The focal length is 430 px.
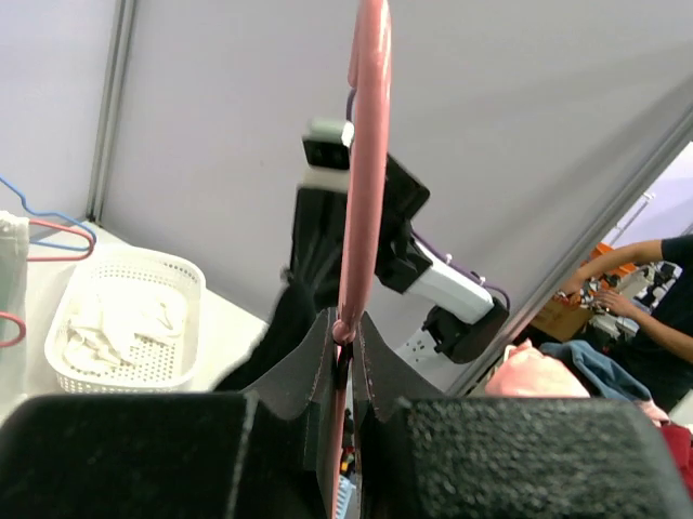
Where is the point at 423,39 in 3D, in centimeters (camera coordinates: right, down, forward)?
(13.3, -40.2, 74.6)

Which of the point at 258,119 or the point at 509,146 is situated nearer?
the point at 509,146

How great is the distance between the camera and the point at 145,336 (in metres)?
0.837

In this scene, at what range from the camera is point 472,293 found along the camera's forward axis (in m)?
0.611

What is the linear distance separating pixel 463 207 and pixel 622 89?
0.324 m

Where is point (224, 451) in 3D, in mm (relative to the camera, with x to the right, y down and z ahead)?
(-9, 14, 31)

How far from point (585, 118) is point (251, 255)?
75.7 cm

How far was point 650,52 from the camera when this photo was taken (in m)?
0.671

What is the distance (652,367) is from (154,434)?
217.7cm

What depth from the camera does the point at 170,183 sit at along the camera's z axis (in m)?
1.018

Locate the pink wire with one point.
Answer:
[363, 162]

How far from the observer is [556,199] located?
80.0 centimetres

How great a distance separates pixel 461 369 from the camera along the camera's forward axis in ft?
3.381

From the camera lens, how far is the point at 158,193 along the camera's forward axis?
103.9cm

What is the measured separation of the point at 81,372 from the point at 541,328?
1.733m

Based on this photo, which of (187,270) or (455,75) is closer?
(455,75)

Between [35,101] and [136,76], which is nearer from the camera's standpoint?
[35,101]

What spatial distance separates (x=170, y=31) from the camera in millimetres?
862
